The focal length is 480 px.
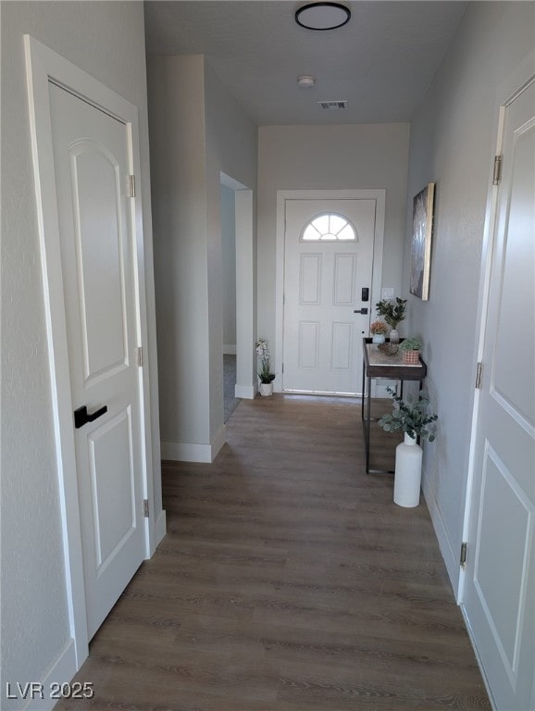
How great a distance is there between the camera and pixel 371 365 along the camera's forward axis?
10.7 feet

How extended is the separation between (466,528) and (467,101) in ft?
6.41

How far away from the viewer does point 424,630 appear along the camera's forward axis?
6.52ft

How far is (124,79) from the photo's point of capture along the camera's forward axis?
203 cm

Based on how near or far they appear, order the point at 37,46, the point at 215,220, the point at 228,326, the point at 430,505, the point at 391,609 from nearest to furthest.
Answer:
the point at 37,46 < the point at 391,609 < the point at 430,505 < the point at 215,220 < the point at 228,326

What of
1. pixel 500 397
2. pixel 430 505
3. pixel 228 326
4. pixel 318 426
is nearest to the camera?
pixel 500 397

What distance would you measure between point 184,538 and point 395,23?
2.98m

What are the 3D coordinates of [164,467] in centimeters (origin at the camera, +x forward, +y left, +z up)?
(349, 74, -80)

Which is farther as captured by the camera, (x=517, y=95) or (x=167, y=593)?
(x=167, y=593)

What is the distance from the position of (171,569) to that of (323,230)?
363cm

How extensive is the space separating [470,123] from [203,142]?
1686 millimetres

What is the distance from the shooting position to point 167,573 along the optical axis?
234cm

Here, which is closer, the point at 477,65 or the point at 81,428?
the point at 81,428

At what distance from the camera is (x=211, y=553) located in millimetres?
2506

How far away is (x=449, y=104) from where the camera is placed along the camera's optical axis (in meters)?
2.76

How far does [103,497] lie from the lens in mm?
1974

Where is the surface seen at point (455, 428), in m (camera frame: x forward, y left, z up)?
(2.32, -0.90, -0.35)

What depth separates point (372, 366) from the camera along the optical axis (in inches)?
128

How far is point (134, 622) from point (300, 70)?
11.0 feet

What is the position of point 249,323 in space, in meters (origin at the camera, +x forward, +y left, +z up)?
(4.99, 0.19, 0.33)

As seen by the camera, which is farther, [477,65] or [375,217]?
[375,217]

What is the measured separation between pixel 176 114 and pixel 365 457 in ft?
9.01

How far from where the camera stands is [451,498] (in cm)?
236
